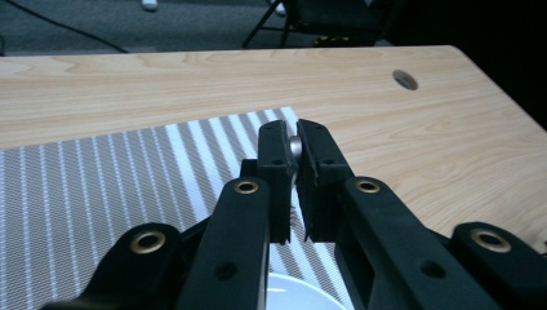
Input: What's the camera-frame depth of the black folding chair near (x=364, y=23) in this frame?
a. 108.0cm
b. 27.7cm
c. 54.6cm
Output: a.
